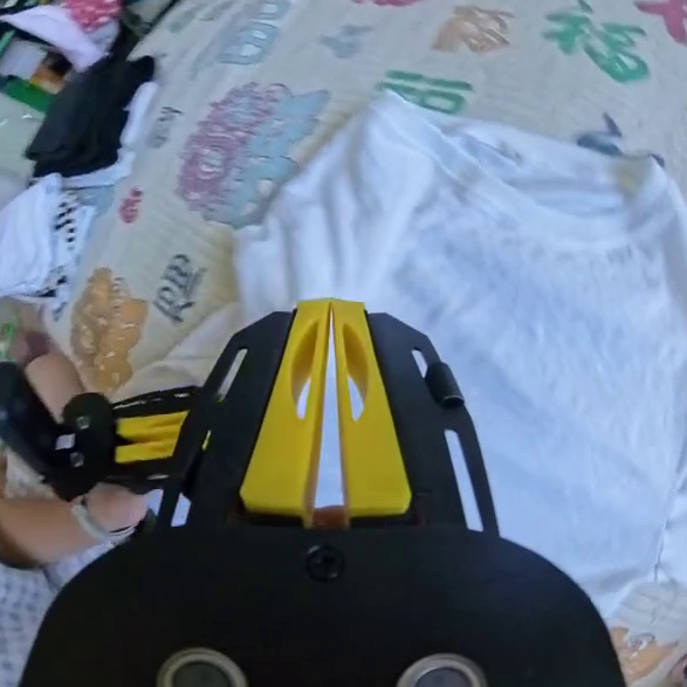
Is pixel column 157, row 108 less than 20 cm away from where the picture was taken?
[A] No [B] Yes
A
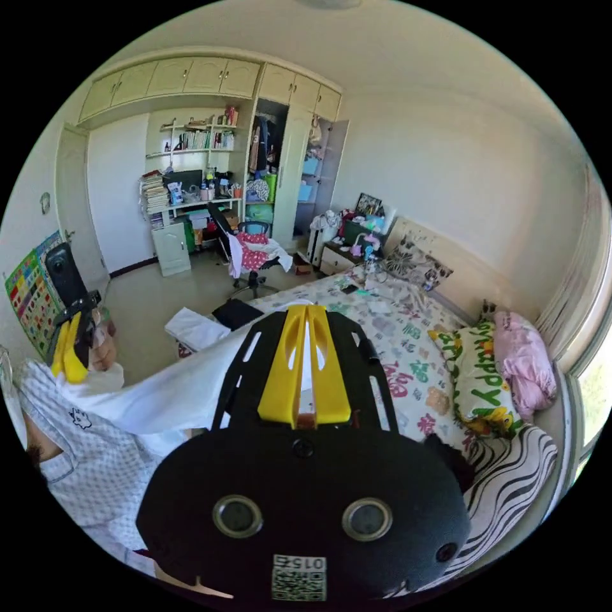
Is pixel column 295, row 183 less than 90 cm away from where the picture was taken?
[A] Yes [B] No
B
